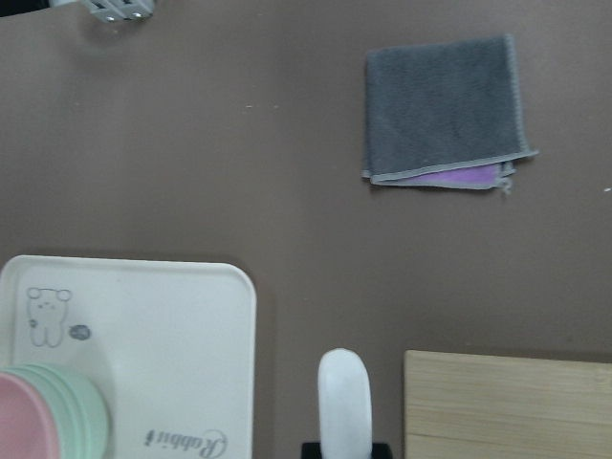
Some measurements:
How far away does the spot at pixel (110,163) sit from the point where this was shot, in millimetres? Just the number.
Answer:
477
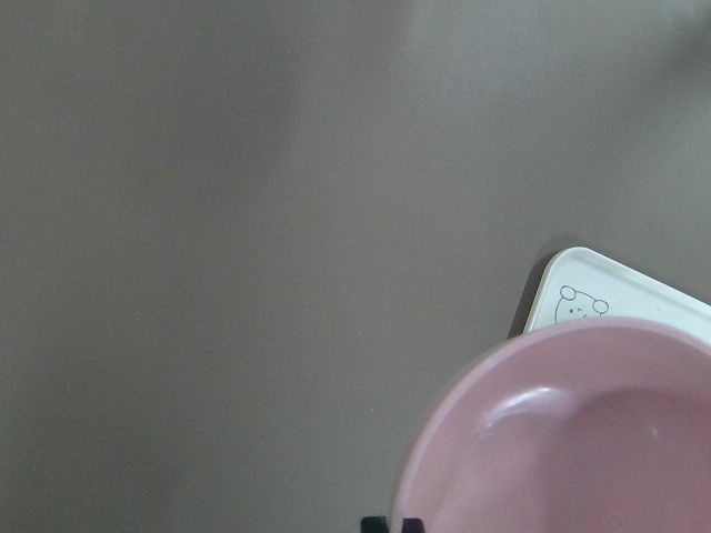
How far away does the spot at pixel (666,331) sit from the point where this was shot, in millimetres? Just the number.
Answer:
183
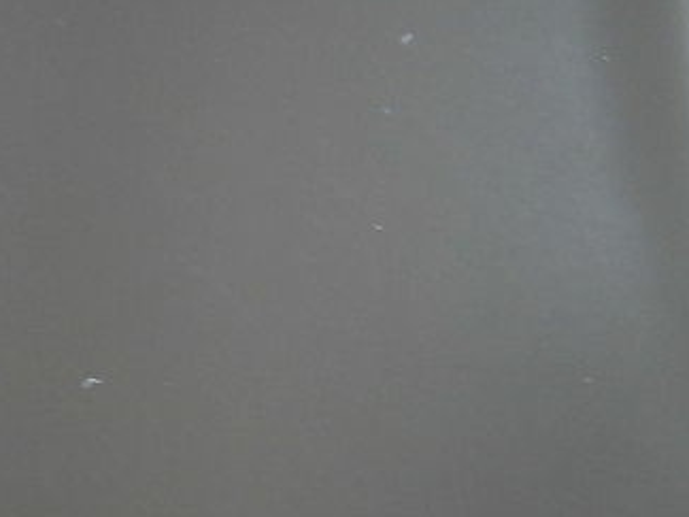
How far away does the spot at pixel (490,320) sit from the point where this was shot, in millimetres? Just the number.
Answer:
472
